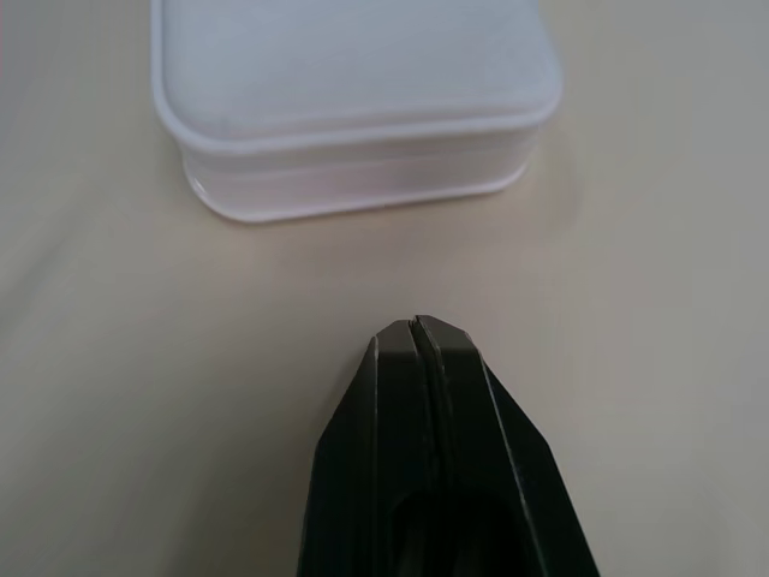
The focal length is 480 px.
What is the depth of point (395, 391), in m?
0.065
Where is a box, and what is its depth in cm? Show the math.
Location: (355, 85)
Edges: (156, 111), (553, 111)
Size in pixels = 553 - 156 = 397 px
True size ~ 7.6 cm
Distance from the camera = focal length * true size / size in pixels = 480 * 7.6 / 397 = 9.2 cm
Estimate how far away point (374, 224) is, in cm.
11.1
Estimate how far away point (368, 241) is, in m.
0.109
